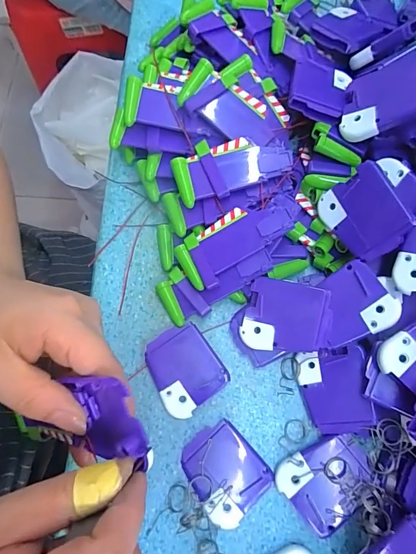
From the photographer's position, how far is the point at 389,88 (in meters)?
0.25

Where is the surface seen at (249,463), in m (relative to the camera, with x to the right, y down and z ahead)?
(0.031, 0.136, 0.253)

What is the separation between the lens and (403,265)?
23.4 cm

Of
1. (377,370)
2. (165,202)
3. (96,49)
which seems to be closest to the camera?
(377,370)

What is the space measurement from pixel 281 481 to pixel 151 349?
13.4cm

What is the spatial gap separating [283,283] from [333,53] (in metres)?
0.21

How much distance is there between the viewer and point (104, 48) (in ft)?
2.59

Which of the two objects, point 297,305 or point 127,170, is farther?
point 127,170

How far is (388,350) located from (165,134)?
0.766 ft

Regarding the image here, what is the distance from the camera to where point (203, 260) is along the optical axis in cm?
27.5

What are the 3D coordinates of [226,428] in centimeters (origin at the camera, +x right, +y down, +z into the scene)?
(1.4, 11.2, 25.9)

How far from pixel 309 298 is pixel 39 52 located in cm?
85.2

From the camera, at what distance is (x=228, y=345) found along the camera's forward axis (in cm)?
28.2

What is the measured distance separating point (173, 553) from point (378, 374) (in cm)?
18.8

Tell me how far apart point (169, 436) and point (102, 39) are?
0.82m

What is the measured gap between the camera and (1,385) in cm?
18.4

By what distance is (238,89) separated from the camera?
28.4 centimetres

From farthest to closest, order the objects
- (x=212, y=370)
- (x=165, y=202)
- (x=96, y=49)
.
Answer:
(x=96, y=49), (x=165, y=202), (x=212, y=370)

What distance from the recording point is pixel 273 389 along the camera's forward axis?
27.0 cm

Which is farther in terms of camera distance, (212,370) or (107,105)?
(107,105)

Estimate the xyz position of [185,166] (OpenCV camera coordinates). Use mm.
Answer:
(-16, -84, 281)

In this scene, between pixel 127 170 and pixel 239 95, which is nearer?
pixel 239 95

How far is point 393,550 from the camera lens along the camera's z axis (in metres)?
0.19
